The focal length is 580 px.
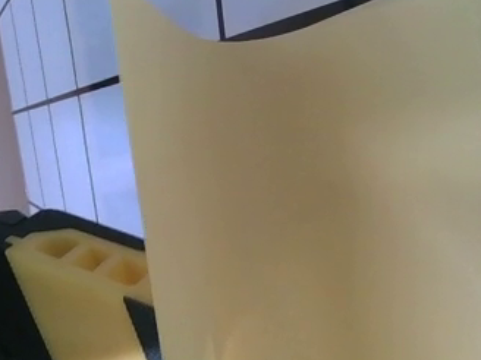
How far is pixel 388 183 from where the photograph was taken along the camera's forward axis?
5.31 inches

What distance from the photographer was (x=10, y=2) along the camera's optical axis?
52.8cm

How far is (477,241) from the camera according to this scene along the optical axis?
11.6 centimetres

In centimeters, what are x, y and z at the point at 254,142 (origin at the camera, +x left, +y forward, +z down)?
(-0.4, 18.3, -1.1)

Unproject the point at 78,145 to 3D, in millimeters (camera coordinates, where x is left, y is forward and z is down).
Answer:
(110, 388, -23)

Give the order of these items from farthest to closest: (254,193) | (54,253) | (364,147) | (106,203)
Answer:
(106,203)
(254,193)
(54,253)
(364,147)

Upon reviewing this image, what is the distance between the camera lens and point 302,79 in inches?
6.20

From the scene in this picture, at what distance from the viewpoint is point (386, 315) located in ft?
0.466

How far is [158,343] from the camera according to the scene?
0.462 ft

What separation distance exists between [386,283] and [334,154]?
0.035 metres

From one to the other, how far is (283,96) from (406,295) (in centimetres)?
6.4

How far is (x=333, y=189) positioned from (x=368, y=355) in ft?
0.144

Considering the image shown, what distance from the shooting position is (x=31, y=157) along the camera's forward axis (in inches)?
22.59

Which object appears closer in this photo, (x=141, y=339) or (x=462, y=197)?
(x=462, y=197)

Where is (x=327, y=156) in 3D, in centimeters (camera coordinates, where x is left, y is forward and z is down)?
(-2.2, 15.3, -0.6)

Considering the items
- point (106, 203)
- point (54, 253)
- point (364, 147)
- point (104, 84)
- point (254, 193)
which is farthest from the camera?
point (106, 203)

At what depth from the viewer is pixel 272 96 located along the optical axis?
17.1 centimetres

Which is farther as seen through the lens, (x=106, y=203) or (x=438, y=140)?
(x=106, y=203)

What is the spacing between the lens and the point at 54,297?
0.151 meters

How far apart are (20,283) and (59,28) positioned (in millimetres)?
268

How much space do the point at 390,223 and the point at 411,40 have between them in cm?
4.1

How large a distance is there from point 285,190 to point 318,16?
5.1 centimetres

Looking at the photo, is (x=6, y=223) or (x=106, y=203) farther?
(x=106, y=203)
